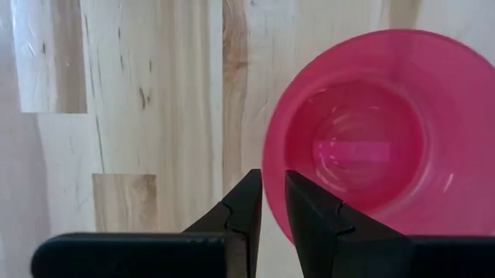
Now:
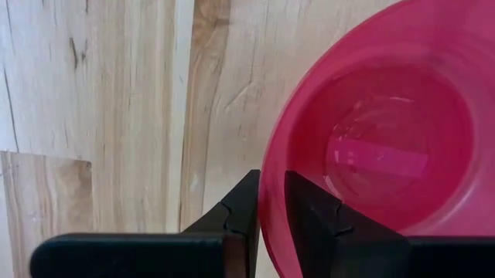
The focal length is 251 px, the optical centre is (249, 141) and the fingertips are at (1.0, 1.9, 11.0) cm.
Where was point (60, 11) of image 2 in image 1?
[133, 72]
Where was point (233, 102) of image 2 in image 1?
[256, 118]
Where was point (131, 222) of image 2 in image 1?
[186, 219]
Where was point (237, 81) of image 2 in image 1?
[257, 103]
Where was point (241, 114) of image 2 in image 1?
[263, 126]
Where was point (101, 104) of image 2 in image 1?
[162, 131]
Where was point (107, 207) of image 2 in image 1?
[168, 208]
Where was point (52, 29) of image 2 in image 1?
[128, 84]
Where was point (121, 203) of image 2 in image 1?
[179, 204]
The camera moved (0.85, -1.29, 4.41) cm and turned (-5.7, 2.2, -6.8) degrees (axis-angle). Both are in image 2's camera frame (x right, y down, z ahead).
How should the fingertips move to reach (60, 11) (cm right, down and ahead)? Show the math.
Match in image 1: (133, 72)
Lens distortion: small
Without the rotation = (133, 72) rotated by (5.7, -2.2, 6.8) degrees = (128, 28)
Disparity in x = 128 − 60 = 68 px
Pixels from centre = 128 − 249 = -121 px
Depth = (focal length × move right − pixels from centre × move ahead) / disparity = (251 × 0.85 − (-121) × 4.41) / 68 = (213.35 − (-533.61)) / 68 = 746.96 / 68 = 11.0 cm
Right of the camera ≈ -8.4 cm
Down from the camera ≈ -5.8 cm
From the fingertips = (right, down, depth) − fingertips = (-8.4, -5.8, 11.0) − (1.0, 1.9, 11.0) = (-9.4, -7.7, 0.0) cm
Between the fingers? no
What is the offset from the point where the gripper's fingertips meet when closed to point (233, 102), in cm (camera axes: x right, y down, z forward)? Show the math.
Match in image 1: (256, 118)
Lens distortion: small
Without the rotation = (256, 118) rotated by (5.7, -2.2, 6.8) degrees = (251, 93)
Disparity in x = 251 − 233 = 18 px
Pixels from centre = 251 − 249 = 2 px
Depth = (focal length × move right − pixels from centre × move ahead) / disparity = (251 × 0.85 − 2 × 4.41) / 18 = (213.35 − 8.82) / 18 = 204.53 / 18 = 11.4 cm
Right of the camera = (x − centre x) × depth / focal length = (233 − 249) × 11.4 / 251 = -0.7 cm
Down from the camera = (y − centre y) × depth / focal length = (102 − 141) × 11.4 / 251 = -1.8 cm
From the fingertips = (right, down, depth) − fingertips = (-0.7, -1.8, 11.4) − (1.0, 1.9, 11.0) = (-1.7, -3.7, 0.4) cm
Between the fingers? no
